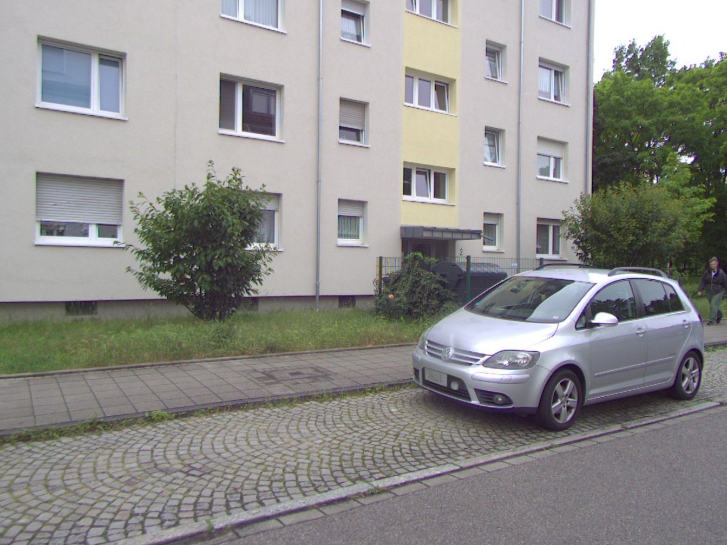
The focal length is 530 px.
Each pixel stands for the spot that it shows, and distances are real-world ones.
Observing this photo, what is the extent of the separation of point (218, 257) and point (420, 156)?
9.17m

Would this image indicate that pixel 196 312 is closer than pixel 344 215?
Yes

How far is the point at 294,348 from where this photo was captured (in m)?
8.30

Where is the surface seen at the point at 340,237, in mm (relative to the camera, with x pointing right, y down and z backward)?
(-653, -947, -15110)

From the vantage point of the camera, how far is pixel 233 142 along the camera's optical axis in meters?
12.9

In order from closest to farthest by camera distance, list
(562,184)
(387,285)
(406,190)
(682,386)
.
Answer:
(682,386) < (387,285) < (406,190) < (562,184)

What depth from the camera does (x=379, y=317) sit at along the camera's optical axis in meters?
10.6

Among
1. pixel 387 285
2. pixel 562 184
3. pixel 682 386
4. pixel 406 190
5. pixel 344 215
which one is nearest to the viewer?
pixel 682 386

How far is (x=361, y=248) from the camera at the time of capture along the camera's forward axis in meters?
15.2

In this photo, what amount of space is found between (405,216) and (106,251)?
854 cm

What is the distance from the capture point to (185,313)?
10779mm

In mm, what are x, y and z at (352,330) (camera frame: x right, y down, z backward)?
(-202, 979, -9335)

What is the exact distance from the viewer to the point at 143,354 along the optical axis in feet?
23.2

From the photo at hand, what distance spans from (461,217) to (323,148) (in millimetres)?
5430

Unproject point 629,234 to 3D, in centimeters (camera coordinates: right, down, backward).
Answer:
(780, -110, -1648)

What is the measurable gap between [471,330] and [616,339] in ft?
5.58

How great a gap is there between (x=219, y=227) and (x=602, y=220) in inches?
494

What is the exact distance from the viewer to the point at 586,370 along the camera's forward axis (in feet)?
19.5

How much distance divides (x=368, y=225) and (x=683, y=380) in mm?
9505

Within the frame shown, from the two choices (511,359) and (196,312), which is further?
(196,312)

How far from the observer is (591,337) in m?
5.95

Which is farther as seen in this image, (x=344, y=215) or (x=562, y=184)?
(x=562, y=184)

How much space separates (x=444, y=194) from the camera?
17452 millimetres
